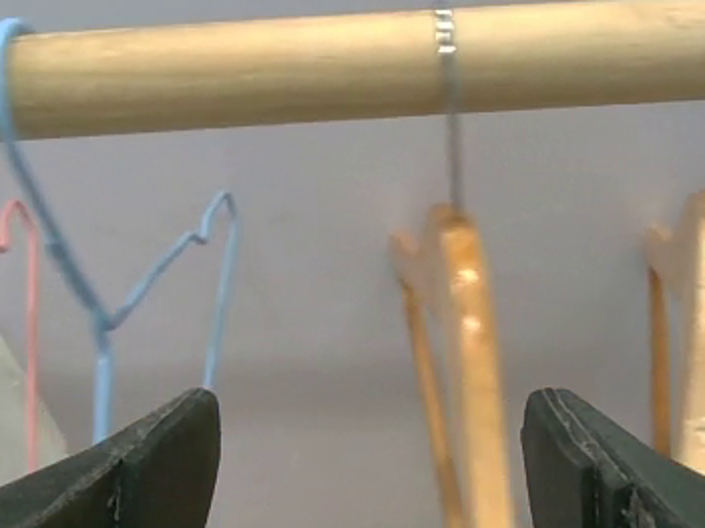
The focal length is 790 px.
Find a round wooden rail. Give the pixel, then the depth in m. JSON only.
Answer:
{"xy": [272, 67], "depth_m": 0.211}

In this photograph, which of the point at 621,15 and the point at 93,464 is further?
the point at 621,15

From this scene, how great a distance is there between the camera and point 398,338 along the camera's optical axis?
0.550 meters

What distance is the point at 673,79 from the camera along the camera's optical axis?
206 mm

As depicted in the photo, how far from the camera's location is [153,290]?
0.541m

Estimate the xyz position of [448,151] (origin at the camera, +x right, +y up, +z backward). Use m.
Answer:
(0.058, 0.066, -0.473)

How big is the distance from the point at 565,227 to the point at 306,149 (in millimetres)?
168

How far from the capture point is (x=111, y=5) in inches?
16.69

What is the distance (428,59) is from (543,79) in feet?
0.100

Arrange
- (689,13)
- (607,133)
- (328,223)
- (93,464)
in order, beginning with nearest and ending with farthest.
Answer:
(93,464) → (689,13) → (607,133) → (328,223)

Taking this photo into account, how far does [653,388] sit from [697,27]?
1.289 ft

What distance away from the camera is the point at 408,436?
0.601m

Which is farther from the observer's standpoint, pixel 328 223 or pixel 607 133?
pixel 328 223

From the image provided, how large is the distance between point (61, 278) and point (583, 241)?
0.343 m

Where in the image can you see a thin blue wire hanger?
(73,266)

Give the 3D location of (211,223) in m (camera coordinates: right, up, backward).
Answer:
(-0.088, 0.025, -0.508)

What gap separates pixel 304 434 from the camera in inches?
23.81

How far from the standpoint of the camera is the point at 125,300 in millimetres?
546

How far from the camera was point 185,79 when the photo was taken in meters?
0.213
